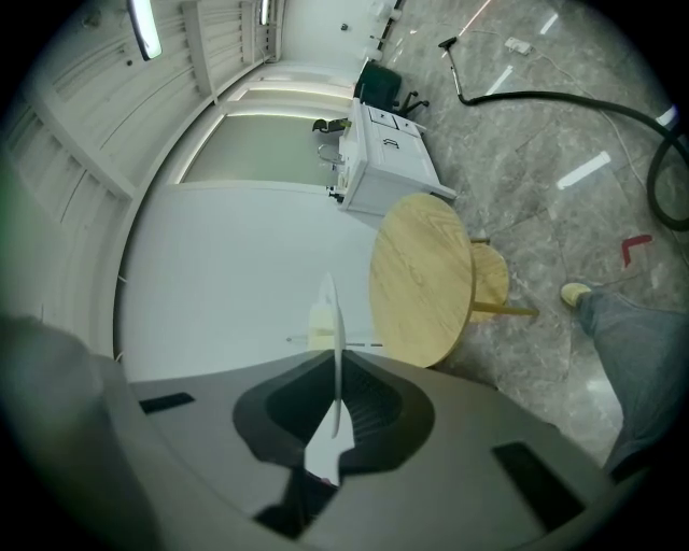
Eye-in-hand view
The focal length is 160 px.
**Compute the depth of the table near (421,273) in camera coordinates. Use centimetres.**
39.9 cm.

**What's the z-distance of the point at (251,184) from the camera? Use centimetres.**
106.0 cm.

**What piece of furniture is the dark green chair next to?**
A white cabinet

**Give me the range from the camera to the point at (467,299). Use centimetres.**
25.6 cm.

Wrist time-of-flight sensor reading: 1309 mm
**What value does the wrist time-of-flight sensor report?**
The wrist time-of-flight sensor reports 1309 mm.

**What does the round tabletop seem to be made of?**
It seems to be made of light-coloured wood.

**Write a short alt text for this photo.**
Fisheye view from a gripper of a room with a round table, a white cabinet and a grey tiled floor.

